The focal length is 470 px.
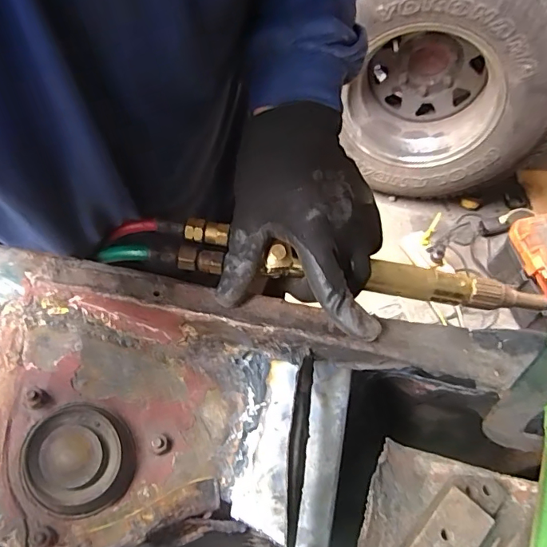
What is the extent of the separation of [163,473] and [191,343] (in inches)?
4.03

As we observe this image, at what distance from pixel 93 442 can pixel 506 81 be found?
132.2 cm

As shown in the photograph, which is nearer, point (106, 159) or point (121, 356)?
point (106, 159)

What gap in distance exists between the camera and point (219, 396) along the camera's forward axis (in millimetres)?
350

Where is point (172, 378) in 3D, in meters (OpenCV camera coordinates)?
(-0.080, 0.083, 0.347)

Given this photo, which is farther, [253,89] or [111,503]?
[253,89]

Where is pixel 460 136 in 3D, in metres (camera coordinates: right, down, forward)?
(0.519, -0.368, 1.480)

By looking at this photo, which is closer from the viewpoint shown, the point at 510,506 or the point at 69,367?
the point at 69,367

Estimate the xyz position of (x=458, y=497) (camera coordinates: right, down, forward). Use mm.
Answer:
(141, 175, 354)

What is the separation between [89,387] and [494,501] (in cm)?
32.9

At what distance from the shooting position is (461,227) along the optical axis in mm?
1628

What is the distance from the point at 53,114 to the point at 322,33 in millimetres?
198

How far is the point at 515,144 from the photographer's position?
1.411 metres

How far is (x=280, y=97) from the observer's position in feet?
1.204

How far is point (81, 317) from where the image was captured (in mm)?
359

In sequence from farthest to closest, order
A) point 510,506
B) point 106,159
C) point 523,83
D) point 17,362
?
point 523,83
point 510,506
point 17,362
point 106,159

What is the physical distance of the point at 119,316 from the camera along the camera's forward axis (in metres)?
0.363

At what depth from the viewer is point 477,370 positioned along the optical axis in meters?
0.326

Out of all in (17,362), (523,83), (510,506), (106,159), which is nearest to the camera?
(106,159)

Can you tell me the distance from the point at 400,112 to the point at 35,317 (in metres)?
1.451

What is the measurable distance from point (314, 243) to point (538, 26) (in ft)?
3.647

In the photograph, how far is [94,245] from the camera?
1.281 ft

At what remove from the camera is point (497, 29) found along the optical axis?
1.204m
